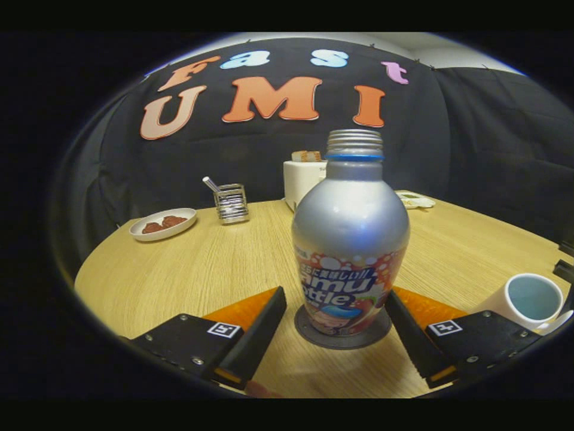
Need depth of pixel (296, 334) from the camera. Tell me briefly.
The camera sees pixel (296, 334) at a depth of 13 cm.
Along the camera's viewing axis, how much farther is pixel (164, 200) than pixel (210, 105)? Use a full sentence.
With pixel (210, 105) set to zero depth, pixel (164, 200) sits at 10 cm.
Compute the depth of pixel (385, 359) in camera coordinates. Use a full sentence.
The estimated depth of pixel (385, 359) from the camera is 9 cm.
